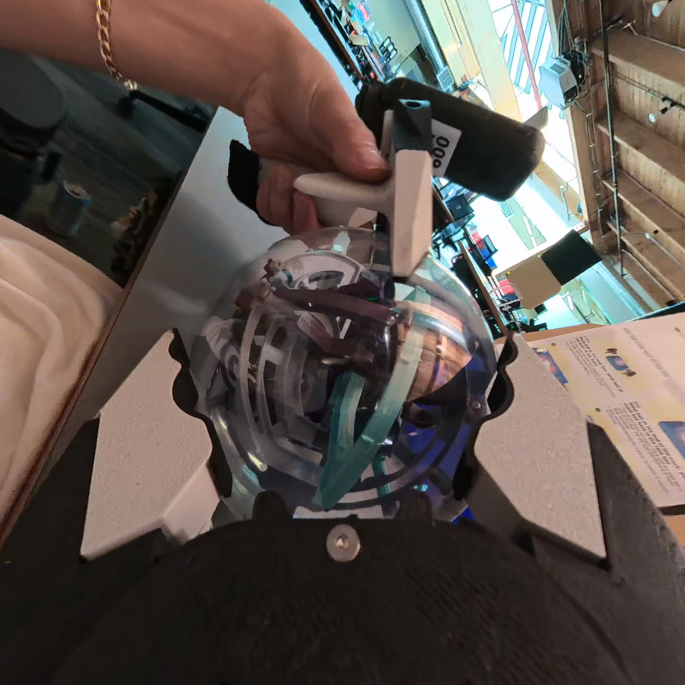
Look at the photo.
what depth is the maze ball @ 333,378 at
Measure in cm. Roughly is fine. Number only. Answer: 11
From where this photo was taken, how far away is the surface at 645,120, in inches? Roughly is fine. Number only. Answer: 166
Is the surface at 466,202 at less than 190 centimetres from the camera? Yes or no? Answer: No
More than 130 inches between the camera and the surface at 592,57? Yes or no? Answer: Yes
